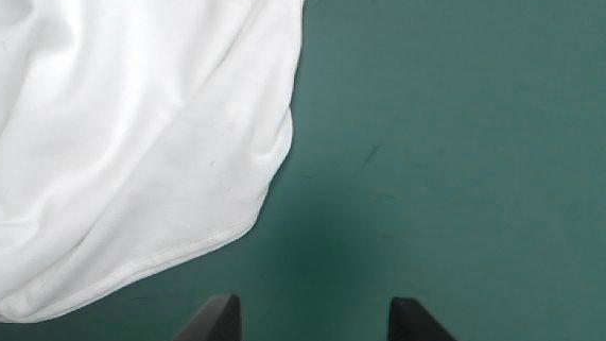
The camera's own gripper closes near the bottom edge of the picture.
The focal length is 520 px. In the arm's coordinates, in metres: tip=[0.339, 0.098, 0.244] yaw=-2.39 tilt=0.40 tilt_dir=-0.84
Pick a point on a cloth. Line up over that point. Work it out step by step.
Cloth: pixel (131, 87)
Going straight down, the gripper lands at: (305, 267)
Gap right in the picture ~ -0.089 m
Gap up in the picture ~ 0.090 m
Picture right, in the arm's axes = (cos(yaw), sin(yaw)) = (cos(-2.39), sin(-2.39)) = (-0.731, -0.683)
Picture up, in the arm's axes = (-sin(yaw), cos(yaw)) = (0.683, -0.731)
Move = gap right * picture right + gap up * picture up = -0.089 * (-0.731, -0.683) + 0.090 * (0.683, -0.731) = (0.127, -0.005) m
Goal = tip + move = (0.339, 0.098) + (0.127, -0.005) = (0.466, 0.093) m
Length of the move = sqrt(0.127**2 + (-0.005)**2) = 0.127 m
Lined up before moving (within 0.02 m)? 0.127 >= 0.02, so no
